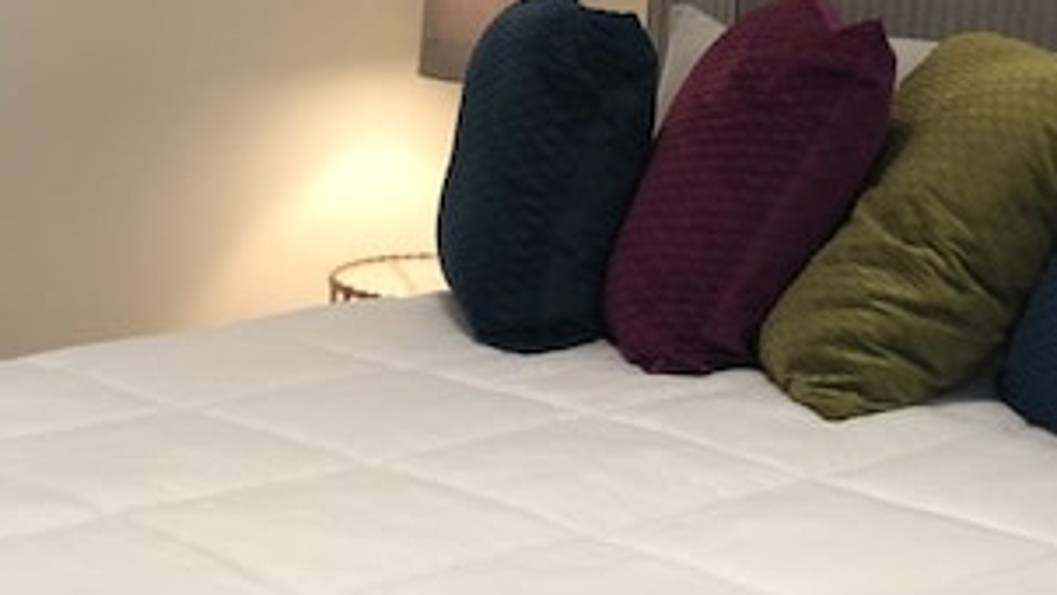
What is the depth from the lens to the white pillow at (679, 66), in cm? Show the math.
Opposite edges: (724, 24), (657, 124)
Real span parallel to the image plane ≈ 15.4 cm
Apparent span = √((724 − 657)² + (124 − 24)²) = 120 px
Focal length ≈ 2470 px
Distance from the camera = focal length × real span ÷ apparent span = 2470 × 15.4 ÷ 120 = 317.0 cm
